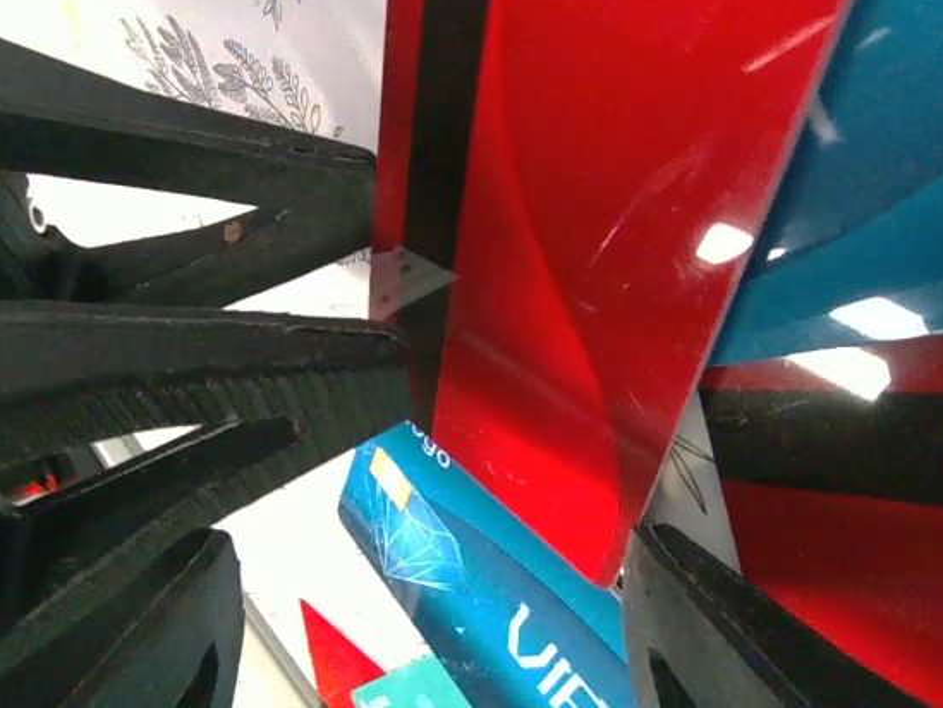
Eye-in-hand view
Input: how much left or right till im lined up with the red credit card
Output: 0.017 metres to the right
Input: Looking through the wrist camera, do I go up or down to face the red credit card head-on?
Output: up
